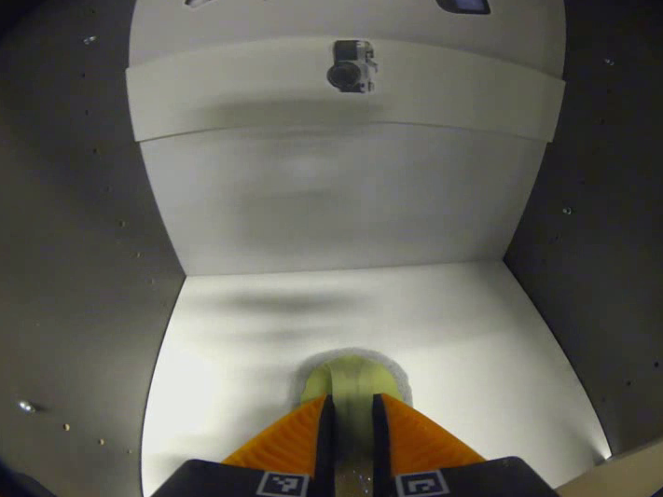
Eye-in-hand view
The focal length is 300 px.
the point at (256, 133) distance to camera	0.21 metres
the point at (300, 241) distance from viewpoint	0.28 metres
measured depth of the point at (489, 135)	0.21 metres
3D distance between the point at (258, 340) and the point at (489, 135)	0.27 metres
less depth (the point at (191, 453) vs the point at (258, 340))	the point at (191, 453)
